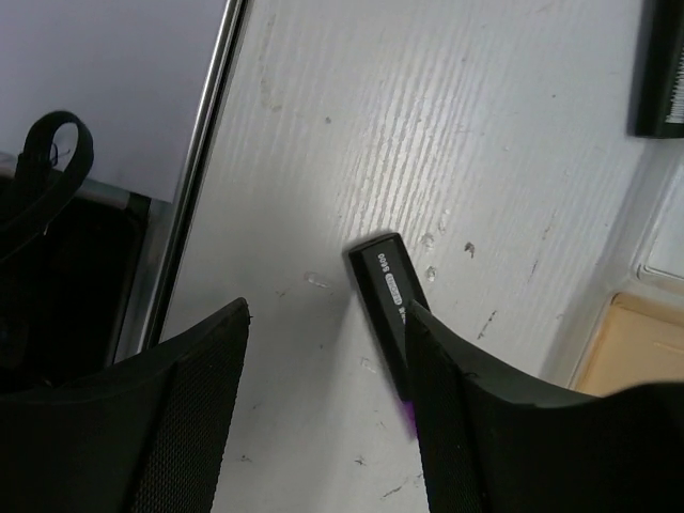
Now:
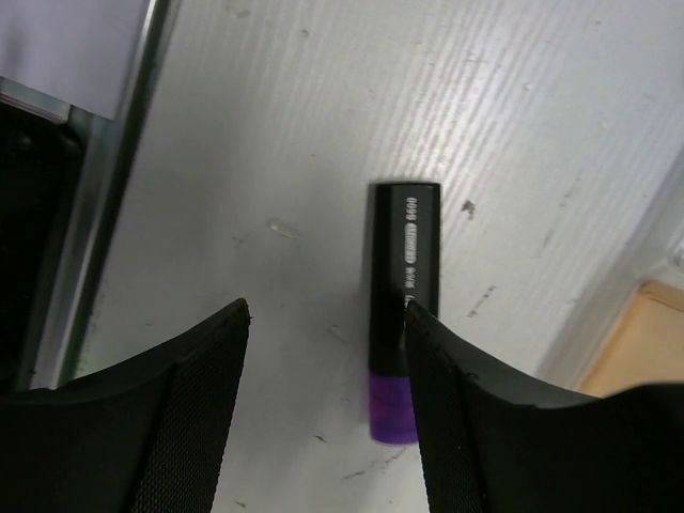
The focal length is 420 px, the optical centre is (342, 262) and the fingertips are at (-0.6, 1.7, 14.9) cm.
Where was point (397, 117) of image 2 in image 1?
[405, 180]
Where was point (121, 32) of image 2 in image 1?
[179, 132]
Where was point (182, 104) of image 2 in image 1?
[227, 185]
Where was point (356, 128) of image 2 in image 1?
[373, 192]
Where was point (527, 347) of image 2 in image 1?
[528, 359]
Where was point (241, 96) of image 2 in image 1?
[277, 174]
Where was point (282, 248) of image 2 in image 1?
[318, 297]
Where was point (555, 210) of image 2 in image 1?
[538, 242]
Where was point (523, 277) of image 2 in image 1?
[518, 300]
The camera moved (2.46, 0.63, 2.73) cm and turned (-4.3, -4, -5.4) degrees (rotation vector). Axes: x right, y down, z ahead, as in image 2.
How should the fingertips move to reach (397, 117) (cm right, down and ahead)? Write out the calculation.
In image 1: (405, 180)
Lens distortion: small
Without the rotation = (405, 180) rotated by (4.3, 4, 5.4) degrees = (446, 153)
Disparity in x = 446 - 397 = 49 px
Pixels from centre = 446 - 342 = 104 px
Depth = (focal length × move right - pixels from centre × move ahead) / disparity = (420 × 2.46 - 104 × 2.73) / 49 = (1033.2 - 283.92) / 49 = 749.28 / 49 = 15.3 cm
Right of the camera = (x - centre x) × depth / focal length = (397 - 342) × 15.3 / 420 = 2.0 cm
Down from the camera = (y - centre y) × depth / focal length = (117 - 262) × 15.3 / 420 = -5.3 cm
From the fingertips = (right, down, depth) - fingertips = (2.0, -5.3, 15.3) - (-0.6, 1.7, 14.9) = (2.6, -7.0, 0.4) cm
If I closed now, would that point be between the fingertips? no
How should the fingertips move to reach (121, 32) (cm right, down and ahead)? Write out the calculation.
In image 1: (179, 132)
Lens distortion: small
Without the rotation = (179, 132) rotated by (4.3, 4, 5.4) degrees = (222, 87)
Disparity in x = 222 - 121 = 101 px
Pixels from centre = 222 - 342 = -120 px
Depth = (focal length × move right - pixels from centre × move ahead) / disparity = (420 × 2.46 - (-120) × 2.73) / 101 = (1033.2 - (-327.6)) / 101 = 1360.8 / 101 = 13.5 cm
Right of the camera = (x - centre x) × depth / focal length = (121 - 342) × 13.5 / 420 = -7.1 cm
Down from the camera = (y - centre y) × depth / focal length = (32 - 262) × 13.5 / 420 = -7.4 cm
From the fingertips = (right, down, depth) - fingertips = (-7.1, -7.4, 13.5) - (-0.6, 1.7, 14.9) = (-6.5, -9.1, -1.4) cm
If I closed now, would that point be between the fingertips? no
